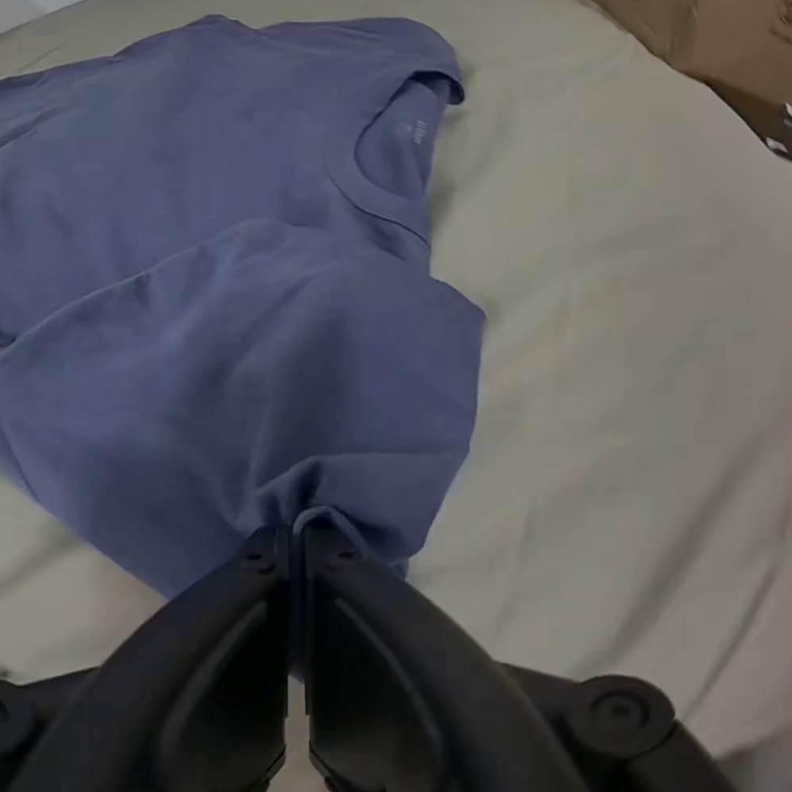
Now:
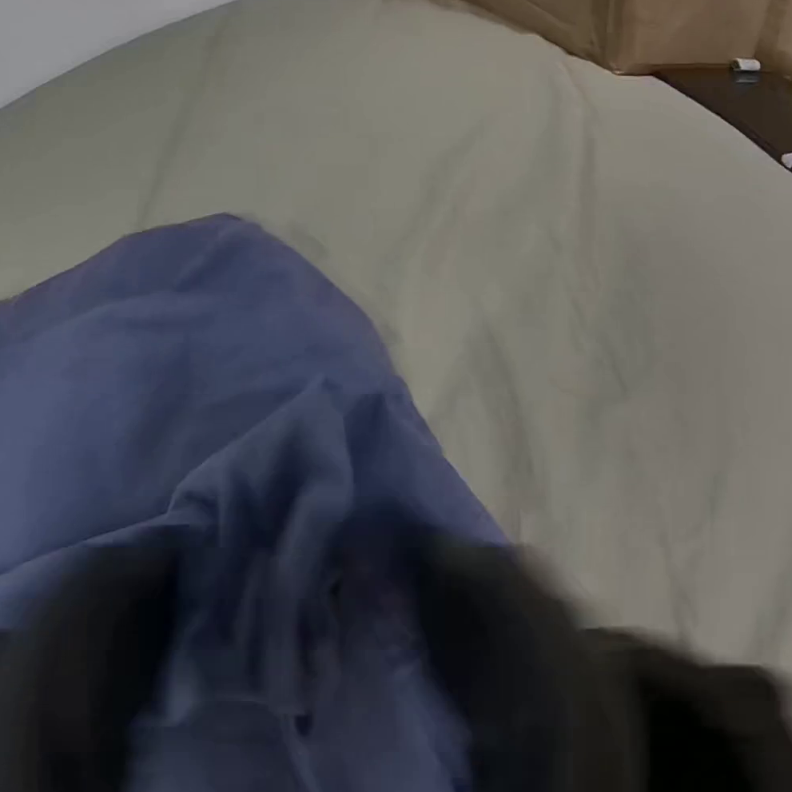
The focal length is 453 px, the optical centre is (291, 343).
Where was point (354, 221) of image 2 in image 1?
[469, 51]
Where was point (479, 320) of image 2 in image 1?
[511, 86]
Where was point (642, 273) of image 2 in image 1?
[602, 104]
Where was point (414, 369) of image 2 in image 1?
[475, 90]
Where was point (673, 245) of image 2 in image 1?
[629, 106]
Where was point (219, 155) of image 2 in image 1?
[409, 16]
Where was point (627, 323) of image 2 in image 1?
[582, 109]
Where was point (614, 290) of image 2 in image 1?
[582, 101]
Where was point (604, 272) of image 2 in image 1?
[581, 96]
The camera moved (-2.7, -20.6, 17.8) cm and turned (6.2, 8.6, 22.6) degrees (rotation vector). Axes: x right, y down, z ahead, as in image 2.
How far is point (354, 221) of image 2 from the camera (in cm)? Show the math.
Match in image 1: (469, 51)
Lens distortion: too large to triangulate
Estimated depth ~ 20.5 cm
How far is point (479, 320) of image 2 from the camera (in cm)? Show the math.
Match in image 1: (511, 86)
Lens distortion: too large to triangulate
Estimated depth ~ 15.9 cm
